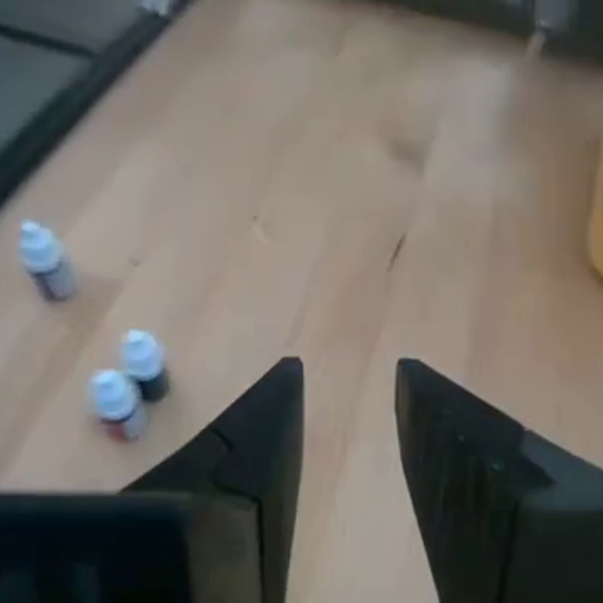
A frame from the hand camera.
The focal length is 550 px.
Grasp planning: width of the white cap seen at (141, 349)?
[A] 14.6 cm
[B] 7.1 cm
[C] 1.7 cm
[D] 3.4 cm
[C]
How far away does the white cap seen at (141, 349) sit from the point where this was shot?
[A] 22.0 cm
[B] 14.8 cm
[A]
